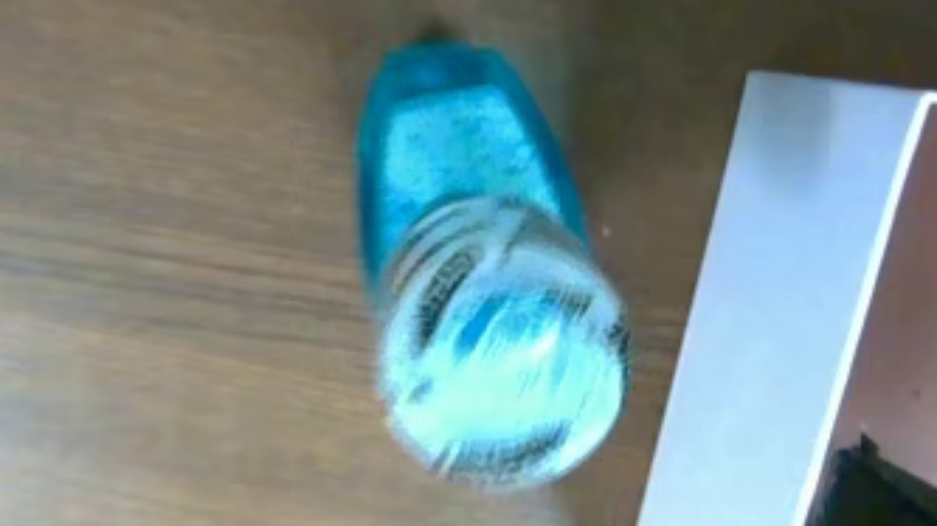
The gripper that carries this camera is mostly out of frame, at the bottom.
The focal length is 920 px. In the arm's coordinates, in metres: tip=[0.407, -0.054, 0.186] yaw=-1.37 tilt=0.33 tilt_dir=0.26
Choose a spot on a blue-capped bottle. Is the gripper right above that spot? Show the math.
Blue-capped bottle: at (502, 324)
Where the gripper would land: (390, 210)
Offset right in the image ≈ 0.021 m
Offset up in the image ≈ 0.002 m
Image right, in the arm's axes = (cos(yaw), sin(yaw)) = (cos(-1.37), sin(-1.37)) = (0.199, -0.980)
Image up, in the arm's axes = (-sin(yaw), cos(yaw)) = (0.980, 0.199)
Move = offset right × image right + offset up × image up = 0.021 × (0.199, -0.980) + 0.002 × (0.980, 0.199) = (0.006, -0.020) m
New position = tip + move = (0.407, -0.054) + (0.006, -0.020) = (0.413, -0.074) m
Length of the move = √(0.006² + (-0.020)²) = 0.021 m
Lined up (within 0.02 m)? 0.021 ≥ 0.02, so no
